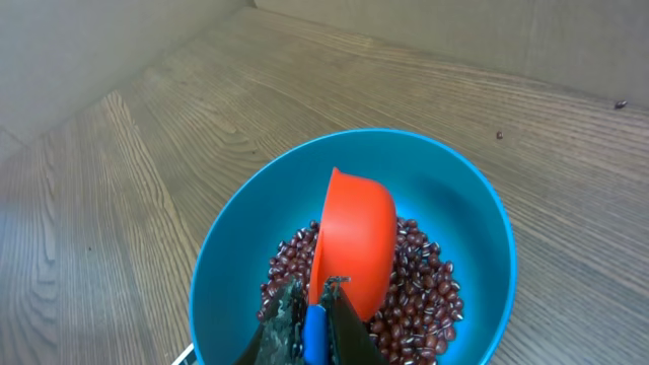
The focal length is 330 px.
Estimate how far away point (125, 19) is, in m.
0.72
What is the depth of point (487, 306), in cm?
15.7
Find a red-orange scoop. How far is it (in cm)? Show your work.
Location: (357, 236)
Opposite edges: (317, 238), (392, 252)
Apparent size = √((392 - 317)² + (252 - 238)²) = 76 px
Physical size ≈ 2.9 cm
Depth = focal length · physical size / apparent size = 330 · 2.9 / 76 = 12.6 cm
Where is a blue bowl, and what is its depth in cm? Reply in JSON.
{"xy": [442, 192], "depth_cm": 19.9}
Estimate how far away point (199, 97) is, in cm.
58.1
